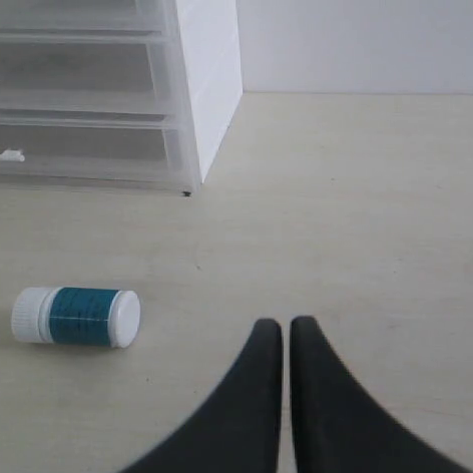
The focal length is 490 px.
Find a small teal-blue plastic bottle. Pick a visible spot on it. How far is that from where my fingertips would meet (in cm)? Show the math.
Where the fingertips would meet: at (286, 351), depth ~ 12.0 cm
Small teal-blue plastic bottle: at (75, 318), depth ~ 31.0 cm
Forward = object depth - fingertip depth = 31.0 - 12.0 = 19.0 cm
Right of the fingertips ~ -13.2 cm
Down from the fingertips ~ 2.9 cm
Distance = sqrt(forward**2 + right**2 + down**2) = sqrt(19.0**2 + (-13.2)**2 + 2.9**2) = 23.3 cm
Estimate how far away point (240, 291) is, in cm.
36.9
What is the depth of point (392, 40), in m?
0.60
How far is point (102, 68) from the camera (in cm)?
42.0
